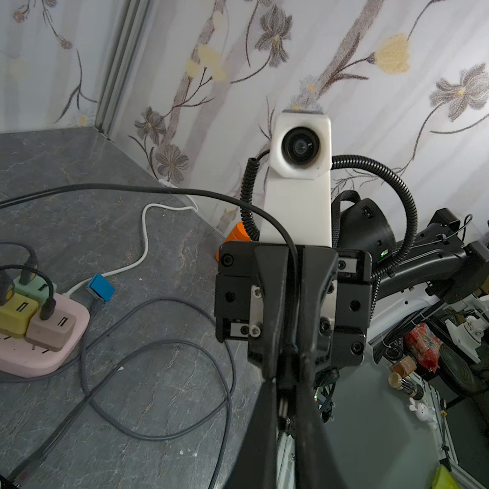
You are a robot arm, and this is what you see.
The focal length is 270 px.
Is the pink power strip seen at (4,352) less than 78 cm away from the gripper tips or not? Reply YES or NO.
YES
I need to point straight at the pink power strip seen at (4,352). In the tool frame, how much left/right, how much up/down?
left by 32.6 cm and down by 16.3 cm
